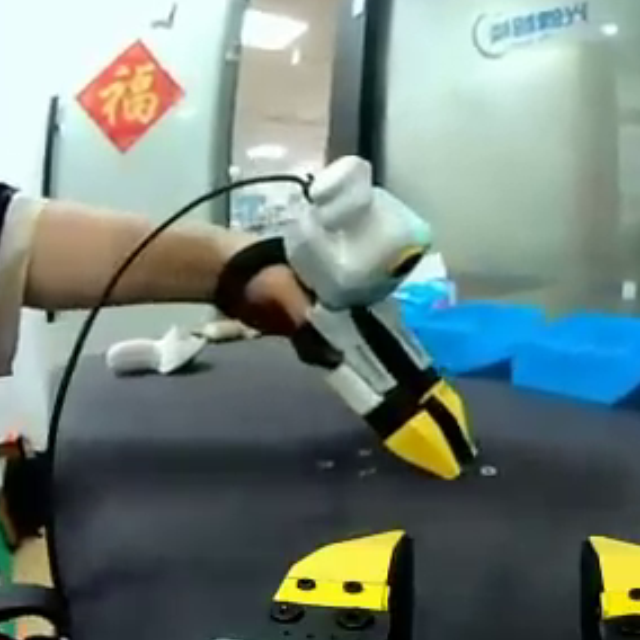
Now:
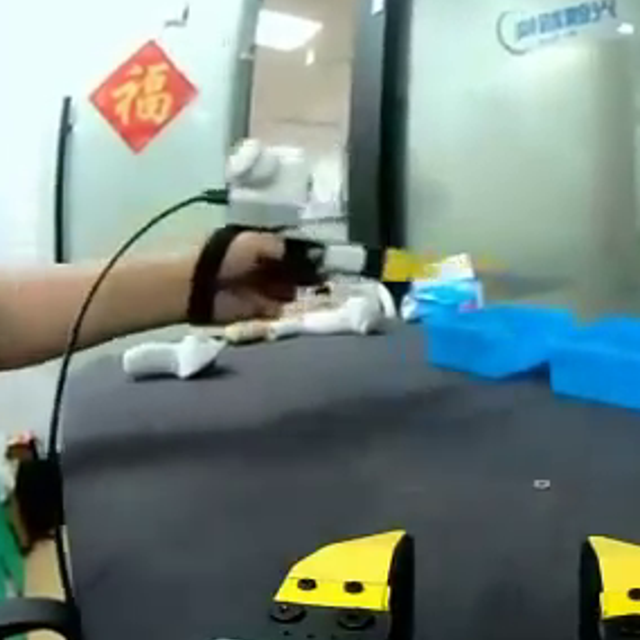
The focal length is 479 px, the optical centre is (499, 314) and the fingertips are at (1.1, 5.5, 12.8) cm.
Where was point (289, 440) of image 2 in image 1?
[272, 436]
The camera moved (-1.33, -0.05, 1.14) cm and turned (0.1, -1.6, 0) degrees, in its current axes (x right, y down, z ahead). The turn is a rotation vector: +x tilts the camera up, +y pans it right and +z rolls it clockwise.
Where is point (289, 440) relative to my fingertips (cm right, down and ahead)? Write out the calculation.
Match in image 1: (272, 436)
Lens distortion: too large to triangulate
Depth ≈ 33.1 cm
Right of the camera ≈ -16.0 cm
Down from the camera ≈ 9.6 cm
From the fingertips = (right, down, depth) − fingertips = (-16.0, 9.6, 33.1) − (1.1, 5.5, 12.8) = (-17.1, 4.1, 20.3) cm
Is that point where the fingertips would close? no
